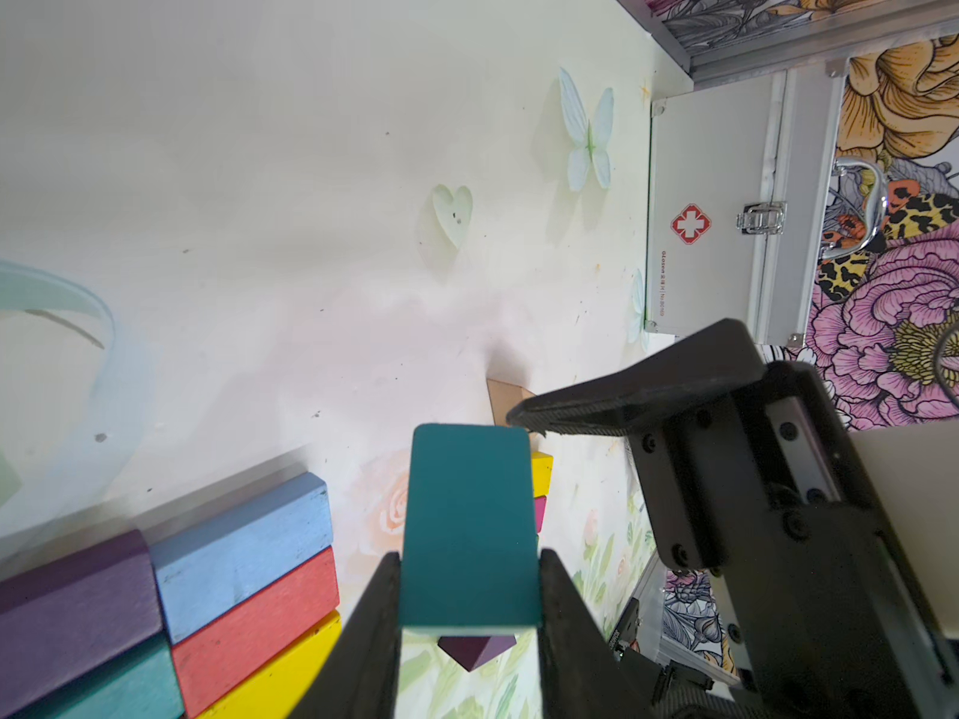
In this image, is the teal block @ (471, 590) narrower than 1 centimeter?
nope
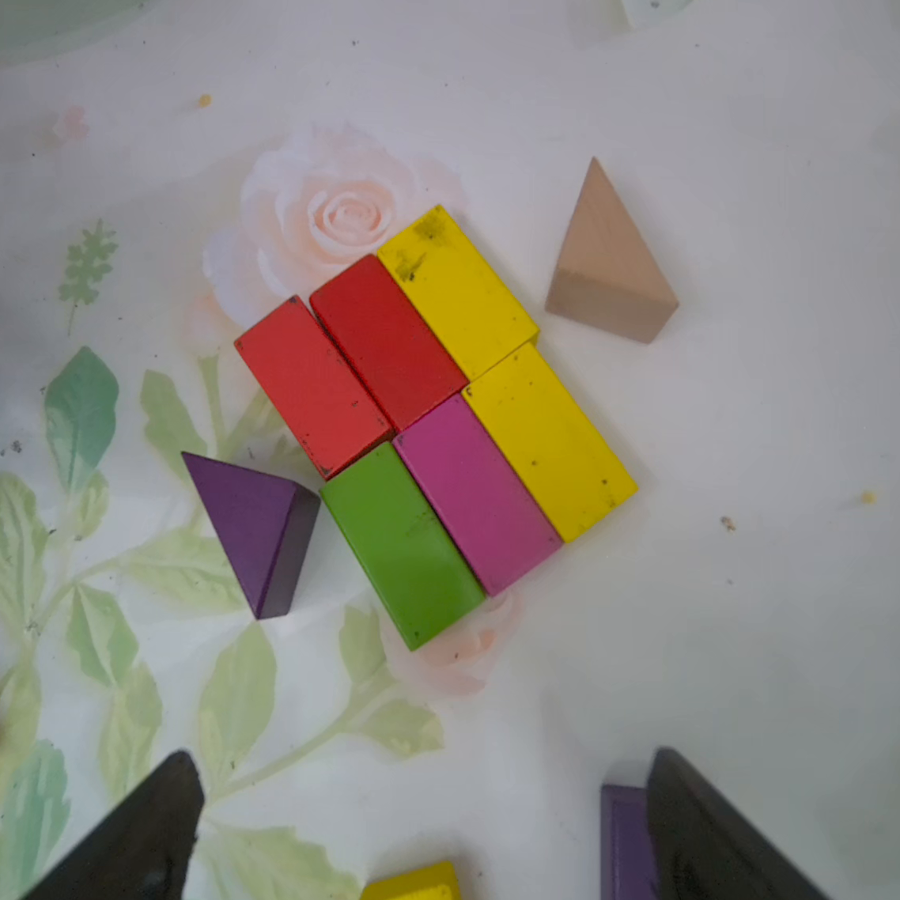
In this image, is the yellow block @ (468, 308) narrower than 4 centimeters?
yep
